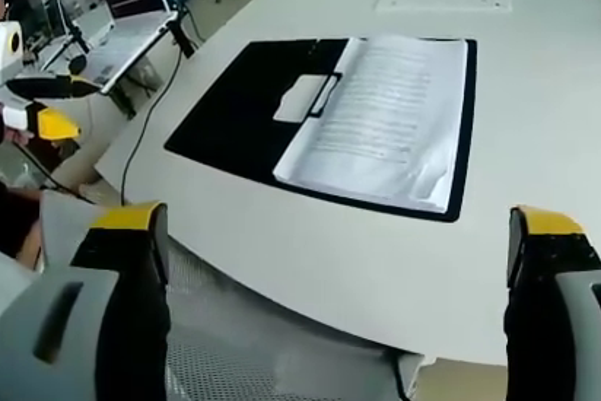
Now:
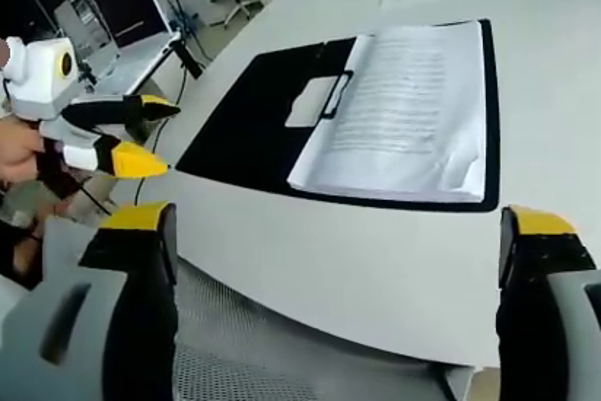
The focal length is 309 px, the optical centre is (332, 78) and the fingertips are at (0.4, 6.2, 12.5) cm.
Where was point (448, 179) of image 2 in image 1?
[418, 189]
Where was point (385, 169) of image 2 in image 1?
[363, 173]
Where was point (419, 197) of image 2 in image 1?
[391, 202]
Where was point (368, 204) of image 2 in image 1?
[345, 203]
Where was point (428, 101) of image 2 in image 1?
[408, 114]
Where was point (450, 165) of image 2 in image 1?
[421, 177]
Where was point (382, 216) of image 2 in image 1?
[358, 215]
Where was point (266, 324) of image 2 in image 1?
[239, 299]
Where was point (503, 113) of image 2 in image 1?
[476, 132]
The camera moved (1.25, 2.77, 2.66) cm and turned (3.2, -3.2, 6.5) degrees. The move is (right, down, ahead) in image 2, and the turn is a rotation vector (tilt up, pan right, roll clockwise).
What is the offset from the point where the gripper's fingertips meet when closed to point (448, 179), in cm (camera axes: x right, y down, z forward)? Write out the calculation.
In image 1: (418, 189)
Lens distortion: significant, but it mostly cancels in the depth
With the camera's turn undone = (418, 189) rotated by (-3.2, 3.2, -6.5) degrees = (453, 199)
Parallax in y = 199 - 179 = 20 px
Pixels from centre = 199 - 78 = 121 px
Depth = (focal length × move down - pixels from centre × move ahead) / parallax = (309 × 2.77 - 121 × 2.66) / 20 = (855.93 - 321.86) / 20 = 534.07 / 20 = 26.7 cm
Right of the camera ≈ 11.1 cm
Down from the camera ≈ 9.6 cm
From the fingertips = (right, down, depth) - fingertips = (11.1, 9.6, 26.7) - (0.4, 6.2, 12.5) = (10.7, 3.4, 14.2) cm
Between the fingers? no
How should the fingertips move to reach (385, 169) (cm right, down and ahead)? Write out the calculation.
In image 1: (363, 173)
Lens distortion: small
With the camera's turn undone = (363, 173) rotated by (-3.2, 3.2, -6.5) degrees = (393, 188)
Parallax in y = 188 - 169 = 19 px
Pixels from centre = 188 - 78 = 110 px
Depth = (focal length × move down - pixels from centre × move ahead) / parallax = (309 × 2.77 - 110 × 2.66) / 19 = (855.93 - 292.6) / 19 = 563.33 / 19 = 29.6 cm
Right of the camera ≈ 5.4 cm
Down from the camera ≈ 9.2 cm
From the fingertips = (right, down, depth) - fingertips = (5.4, 9.2, 29.6) - (0.4, 6.2, 12.5) = (5.0, 3.0, 17.1) cm
Between the fingers? no
